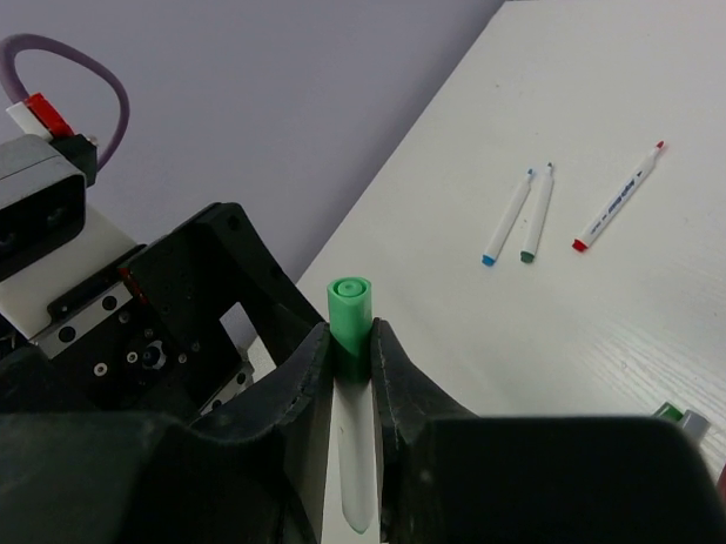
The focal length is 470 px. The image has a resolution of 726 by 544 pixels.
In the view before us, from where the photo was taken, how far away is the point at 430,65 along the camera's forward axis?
28.36 inches

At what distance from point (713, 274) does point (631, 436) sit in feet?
1.139

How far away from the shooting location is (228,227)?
0.222 m

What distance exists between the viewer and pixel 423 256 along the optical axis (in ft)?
1.812

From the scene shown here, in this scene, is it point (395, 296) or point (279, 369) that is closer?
point (279, 369)

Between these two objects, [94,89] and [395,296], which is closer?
[395,296]

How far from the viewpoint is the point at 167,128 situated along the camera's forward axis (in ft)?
2.138

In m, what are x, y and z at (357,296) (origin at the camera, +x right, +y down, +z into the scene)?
(-0.001, 0.007, 0.126)

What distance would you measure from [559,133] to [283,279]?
0.376m

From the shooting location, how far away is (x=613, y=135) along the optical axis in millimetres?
423

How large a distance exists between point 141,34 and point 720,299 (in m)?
0.677

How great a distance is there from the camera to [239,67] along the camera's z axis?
2.108 ft

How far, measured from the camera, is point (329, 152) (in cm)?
73.7

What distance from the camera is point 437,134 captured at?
65.9 centimetres

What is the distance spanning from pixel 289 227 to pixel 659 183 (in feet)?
1.791

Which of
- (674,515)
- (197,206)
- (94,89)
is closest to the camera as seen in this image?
(674,515)

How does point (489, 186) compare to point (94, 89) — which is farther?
point (94, 89)

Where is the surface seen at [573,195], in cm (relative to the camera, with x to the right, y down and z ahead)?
(19.6, -7.1, 42.6)

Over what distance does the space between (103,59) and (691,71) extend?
0.655m

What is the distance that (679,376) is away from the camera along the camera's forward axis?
293 millimetres

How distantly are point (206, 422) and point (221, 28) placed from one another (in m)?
0.663

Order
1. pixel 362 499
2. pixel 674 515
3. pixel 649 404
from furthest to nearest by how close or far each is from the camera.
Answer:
pixel 649 404 → pixel 362 499 → pixel 674 515

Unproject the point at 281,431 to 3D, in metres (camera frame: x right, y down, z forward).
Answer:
(-0.011, 0.022, 0.065)
